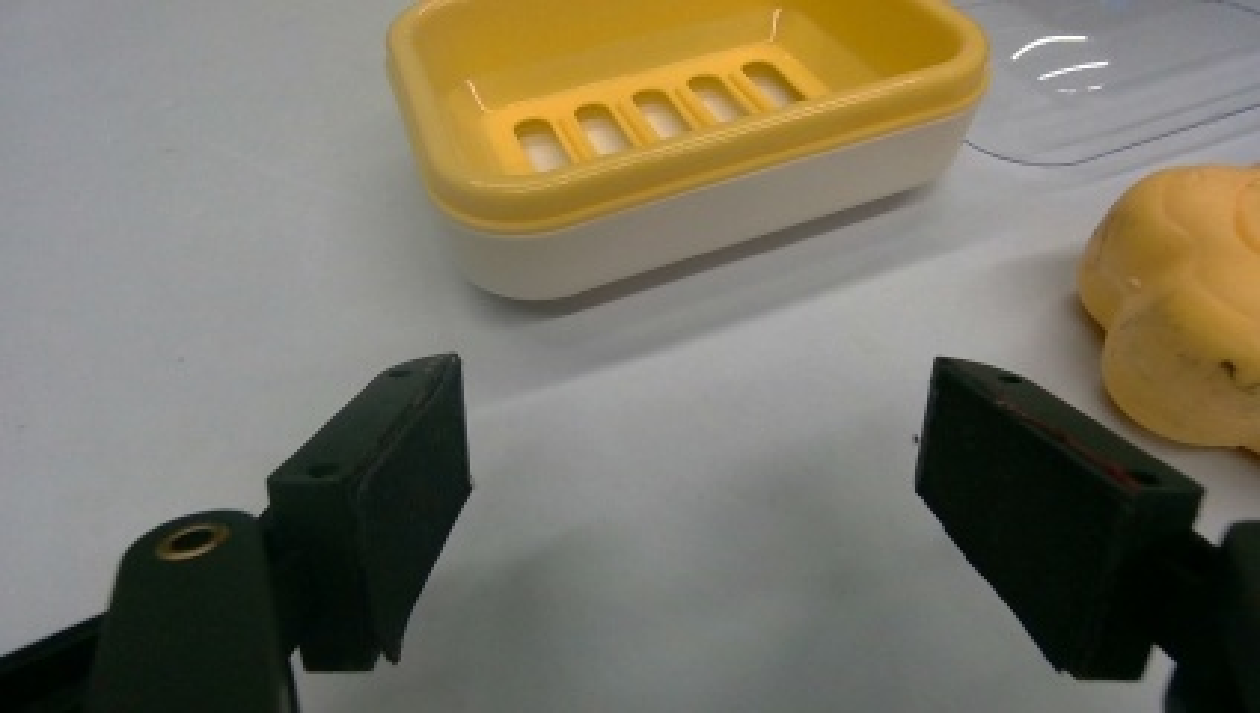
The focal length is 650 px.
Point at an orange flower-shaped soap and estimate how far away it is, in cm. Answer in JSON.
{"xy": [1181, 313], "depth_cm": 10.5}
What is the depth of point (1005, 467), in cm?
7.7
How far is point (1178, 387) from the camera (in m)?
0.108
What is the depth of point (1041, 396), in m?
0.080
